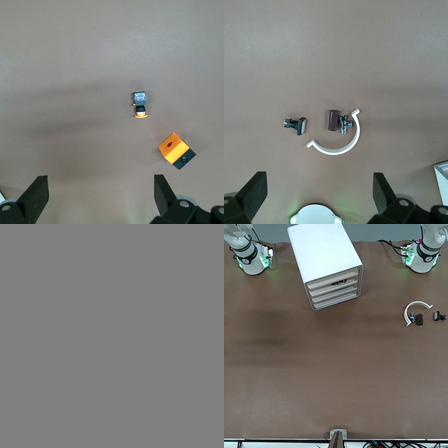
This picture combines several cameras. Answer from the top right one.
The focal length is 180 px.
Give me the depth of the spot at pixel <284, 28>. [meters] 0.50 meters.
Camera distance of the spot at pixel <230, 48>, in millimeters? 508 millimeters.
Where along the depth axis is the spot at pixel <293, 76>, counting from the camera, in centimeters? 53 centimeters.
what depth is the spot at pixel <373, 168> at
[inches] 24 inches.
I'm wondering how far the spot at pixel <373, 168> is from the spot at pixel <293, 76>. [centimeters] 40 centimeters.
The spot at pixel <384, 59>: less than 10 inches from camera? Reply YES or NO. NO.
